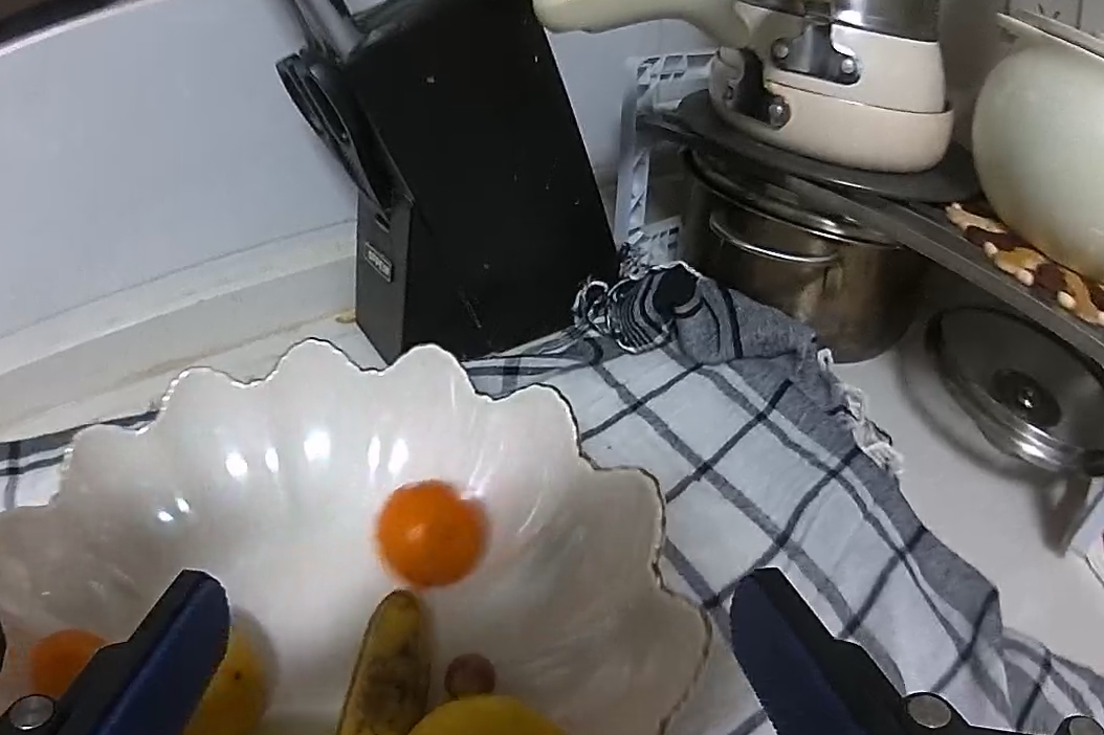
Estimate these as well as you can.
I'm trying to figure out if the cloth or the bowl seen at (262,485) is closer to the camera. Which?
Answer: Should be the bowl.
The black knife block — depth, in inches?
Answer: About 12.0 in from the camera.
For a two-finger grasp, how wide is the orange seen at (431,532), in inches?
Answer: roughly 1.8 in
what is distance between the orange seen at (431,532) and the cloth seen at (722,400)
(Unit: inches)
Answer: Around 7.9 in, point to point.
